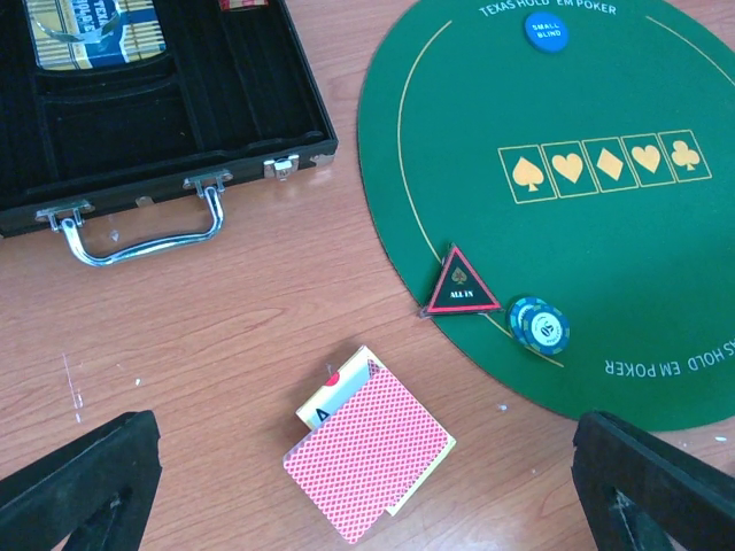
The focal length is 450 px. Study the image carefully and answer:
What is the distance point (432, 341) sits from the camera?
0.345 meters

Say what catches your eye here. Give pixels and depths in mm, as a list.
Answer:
- red-backed playing cards (370, 459): 282 mm
- big round green felt mat (620, 242): 401 mm
- black red-edged triangle marker (461, 286): 348 mm
- black hinged case (148, 125): 336 mm
- blue disc (547, 32): 456 mm

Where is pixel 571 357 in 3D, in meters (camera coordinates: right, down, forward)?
(0.168, 0.064, 0.360)

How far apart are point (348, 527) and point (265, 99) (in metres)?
0.313

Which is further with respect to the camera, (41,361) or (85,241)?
(85,241)

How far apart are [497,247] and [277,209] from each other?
0.603ft

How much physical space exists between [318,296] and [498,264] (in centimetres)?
15.2

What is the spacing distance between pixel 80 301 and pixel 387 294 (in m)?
0.217

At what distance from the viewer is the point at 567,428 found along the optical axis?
0.345 meters

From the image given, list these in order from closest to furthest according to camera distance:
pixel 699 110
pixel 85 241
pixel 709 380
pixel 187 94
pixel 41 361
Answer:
1. pixel 41 361
2. pixel 85 241
3. pixel 187 94
4. pixel 709 380
5. pixel 699 110

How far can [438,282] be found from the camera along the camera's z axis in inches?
13.81

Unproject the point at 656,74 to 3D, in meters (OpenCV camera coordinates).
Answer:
(0.312, -0.217, 0.473)

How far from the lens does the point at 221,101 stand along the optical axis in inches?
13.71

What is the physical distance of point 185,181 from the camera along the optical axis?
0.313 m

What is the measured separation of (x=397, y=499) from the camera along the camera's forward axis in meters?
0.285

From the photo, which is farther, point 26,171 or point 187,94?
point 187,94

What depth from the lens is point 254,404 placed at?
308 millimetres

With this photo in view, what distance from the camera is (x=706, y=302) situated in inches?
15.75
